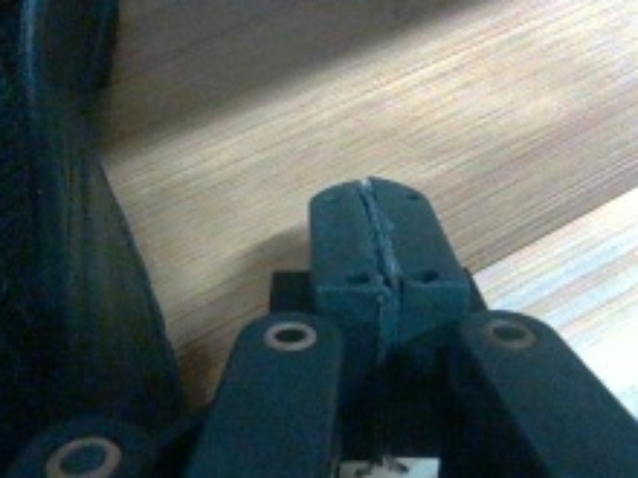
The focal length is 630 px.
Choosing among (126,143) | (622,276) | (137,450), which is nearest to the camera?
(137,450)

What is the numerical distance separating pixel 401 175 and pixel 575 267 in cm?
3.8

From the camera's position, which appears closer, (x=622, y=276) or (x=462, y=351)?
(x=462, y=351)

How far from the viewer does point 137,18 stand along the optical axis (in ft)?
0.521

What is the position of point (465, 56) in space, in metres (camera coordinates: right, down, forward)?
(0.034, -0.043, 0.146)

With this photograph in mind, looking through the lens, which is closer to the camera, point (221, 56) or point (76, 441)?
point (76, 441)

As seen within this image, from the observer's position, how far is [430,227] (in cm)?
8.8

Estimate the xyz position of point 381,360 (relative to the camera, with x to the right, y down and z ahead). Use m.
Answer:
(0.008, 0.015, 0.080)

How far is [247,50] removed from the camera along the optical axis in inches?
5.93

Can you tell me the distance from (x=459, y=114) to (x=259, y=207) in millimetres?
49

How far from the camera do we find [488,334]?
7.1 cm

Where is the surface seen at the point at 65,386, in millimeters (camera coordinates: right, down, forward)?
(-31, 18, 77)

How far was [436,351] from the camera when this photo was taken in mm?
79

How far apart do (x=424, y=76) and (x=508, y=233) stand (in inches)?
1.72

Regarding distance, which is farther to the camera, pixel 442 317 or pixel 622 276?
pixel 622 276

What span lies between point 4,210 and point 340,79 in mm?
80

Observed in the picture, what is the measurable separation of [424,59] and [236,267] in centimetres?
6.8

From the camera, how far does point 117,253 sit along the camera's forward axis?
0.099 metres

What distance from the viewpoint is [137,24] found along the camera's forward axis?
0.158 meters

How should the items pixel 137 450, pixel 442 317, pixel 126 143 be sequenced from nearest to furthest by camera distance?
pixel 137 450 < pixel 442 317 < pixel 126 143

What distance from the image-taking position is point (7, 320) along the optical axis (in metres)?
0.085

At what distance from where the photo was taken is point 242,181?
13.2 cm
